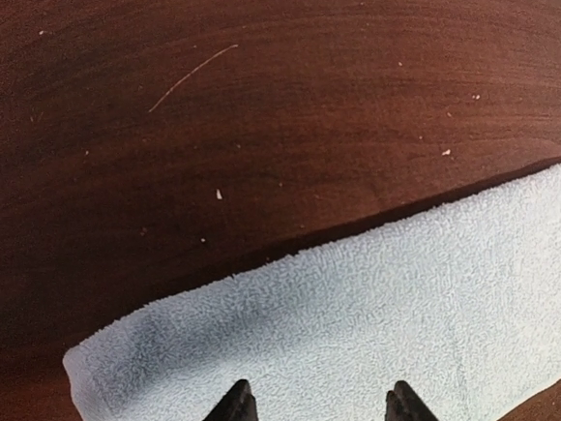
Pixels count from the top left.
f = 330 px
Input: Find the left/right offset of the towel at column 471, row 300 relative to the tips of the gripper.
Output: My estimate is 8.4cm to the right.
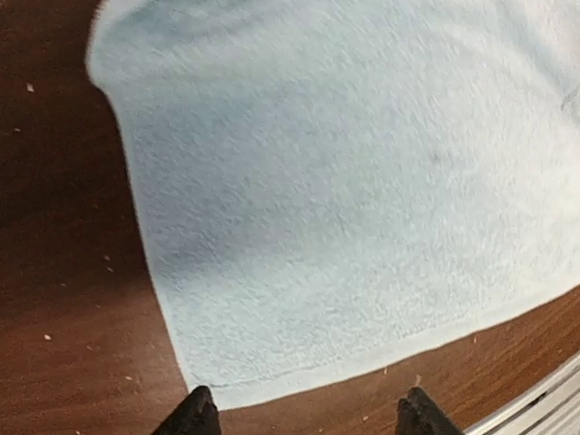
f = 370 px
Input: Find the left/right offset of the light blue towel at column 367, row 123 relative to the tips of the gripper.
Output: My estimate is 2.9cm to the right.
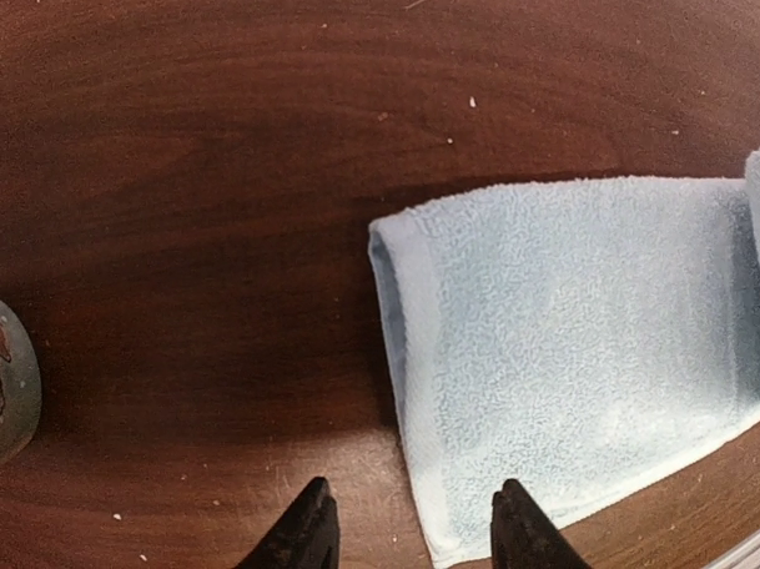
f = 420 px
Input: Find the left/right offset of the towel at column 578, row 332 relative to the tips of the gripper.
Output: My estimate is 6.9cm to the right.
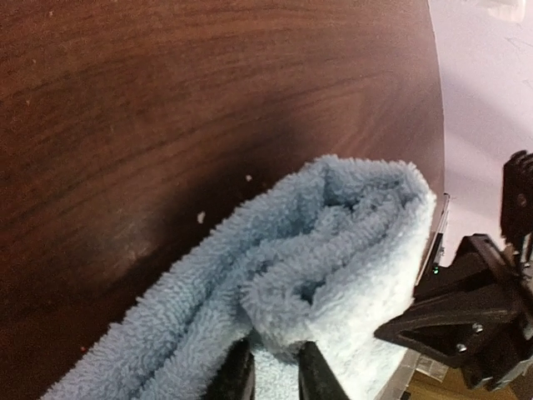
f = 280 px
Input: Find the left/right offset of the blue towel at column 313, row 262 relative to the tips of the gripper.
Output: My estimate is 1.0cm to the right.
